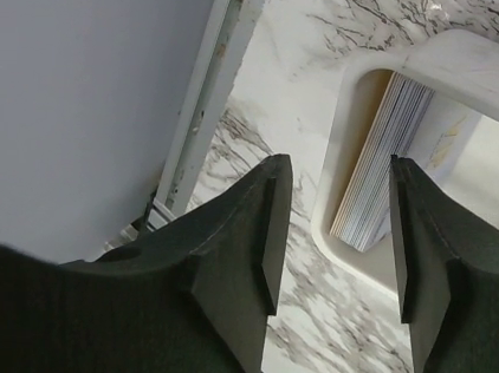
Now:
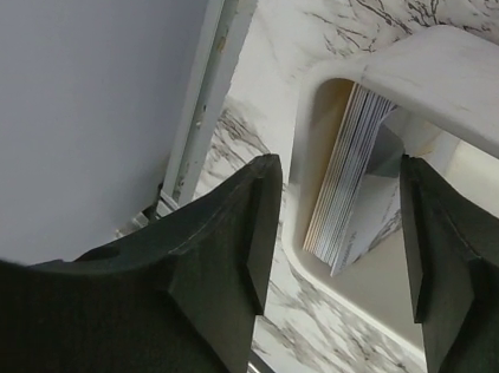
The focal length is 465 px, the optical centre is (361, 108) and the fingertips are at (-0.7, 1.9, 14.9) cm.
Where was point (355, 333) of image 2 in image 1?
[349, 324]
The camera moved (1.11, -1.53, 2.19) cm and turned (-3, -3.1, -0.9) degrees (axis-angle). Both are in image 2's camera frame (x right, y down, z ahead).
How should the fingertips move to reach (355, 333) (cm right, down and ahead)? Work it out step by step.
In image 1: (349, 324)
Lens distortion: small
Without the rotation = (349, 324) rotated by (3, 3.1, 0.9) degrees = (371, 295)
Shift in y = 295 − 333 = -38 px
Pixels from centre = 295 − 108 = 187 px
Depth = (focal length × move down − pixels from centre × move ahead) / shift = (465 × (-1.53) − 187 × 2.19) / (-38) = (-711.45 − 409.53) / (-38) = -1120.98 / (-38) = 29.5 cm
Right of the camera = (x − centre x) × depth / focal length = (355 − 361) × 29.5 / 465 = -0.4 cm
Down from the camera = (y − centre y) × depth / focal length = (333 − 108) × 29.5 / 465 = 14.3 cm
From the fingertips = (right, down, depth) − fingertips = (-0.4, 14.3, 29.5) − (-0.7, 1.9, 14.9) = (0.3, 12.4, 14.6) cm
Would the fingertips close on that exact spot? no
